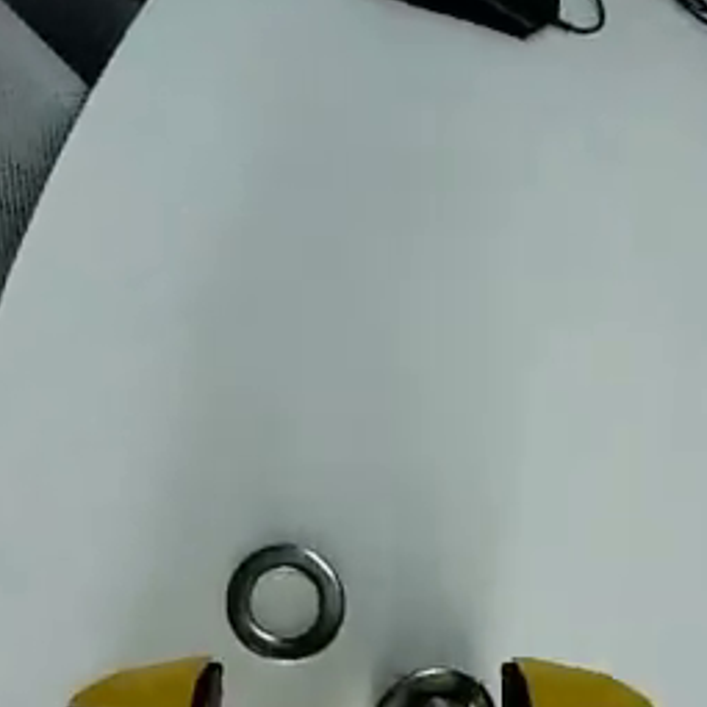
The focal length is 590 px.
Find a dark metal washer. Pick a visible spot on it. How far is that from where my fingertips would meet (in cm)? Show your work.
Where the fingertips would meet: at (384, 650), depth ≈ 12.8 cm
Dark metal washer: at (275, 558), depth ≈ 17.9 cm
Ahead = object depth − fingertip depth = 17.9 − 12.8 = 5.1 cm
Right of the fingertips ≈ -3.0 cm
Down from the fingertips ≈ -0.9 cm
Straight-line distance = √(ahead² + right² + down²) = √(5.1² + (-3.0)² + (-0.9)²) = 6.0 cm
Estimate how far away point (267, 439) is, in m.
0.19
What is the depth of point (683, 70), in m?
0.25
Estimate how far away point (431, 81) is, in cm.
23.8
